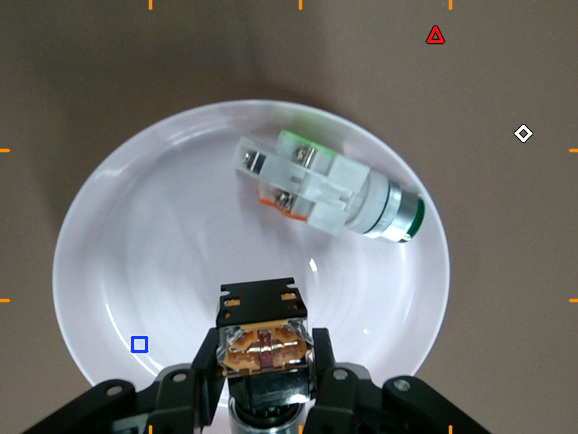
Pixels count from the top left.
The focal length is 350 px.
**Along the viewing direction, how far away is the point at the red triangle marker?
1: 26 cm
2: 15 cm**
2: 15 cm

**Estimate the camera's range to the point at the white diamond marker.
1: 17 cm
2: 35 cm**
1: 17 cm

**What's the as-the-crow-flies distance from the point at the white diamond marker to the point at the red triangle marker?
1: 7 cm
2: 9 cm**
1: 7 cm

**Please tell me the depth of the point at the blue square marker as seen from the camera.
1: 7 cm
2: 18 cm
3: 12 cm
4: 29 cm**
2: 18 cm

